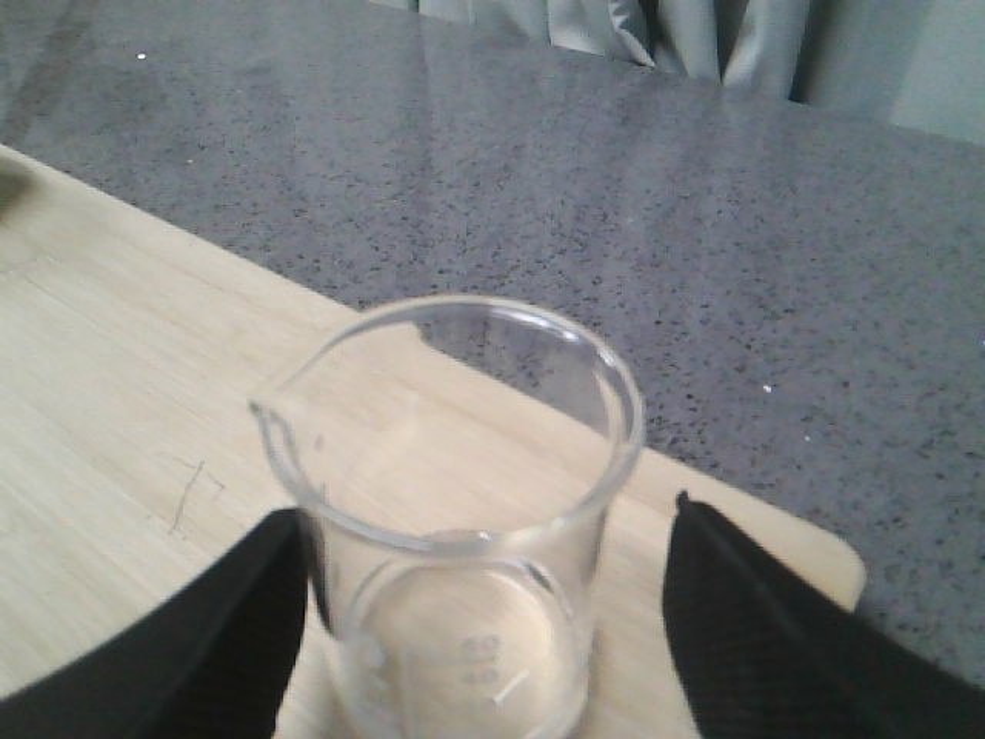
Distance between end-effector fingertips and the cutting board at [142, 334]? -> ~14.0 cm
